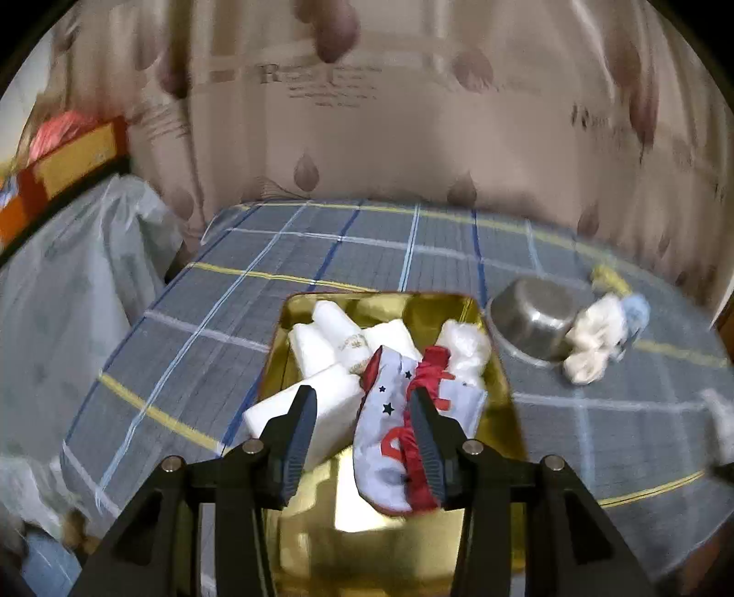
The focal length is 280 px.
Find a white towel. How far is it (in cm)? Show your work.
Position in the image: (337, 328)
Endpoints: (330, 343), (357, 325)
Apparent size = sqrt((357 - 330)^2 + (343 - 325)^2) = 32 px
Physical size: about 2.6 cm
Distance = focal length * physical size / apparent size = 280 * 2.6 / 32 = 22.8 cm
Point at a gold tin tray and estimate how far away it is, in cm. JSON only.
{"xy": [330, 543], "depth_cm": 14.3}
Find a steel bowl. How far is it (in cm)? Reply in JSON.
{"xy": [533, 313], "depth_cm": 24.9}
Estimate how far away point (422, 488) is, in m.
0.141
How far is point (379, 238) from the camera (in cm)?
40.7
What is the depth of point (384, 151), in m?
0.408
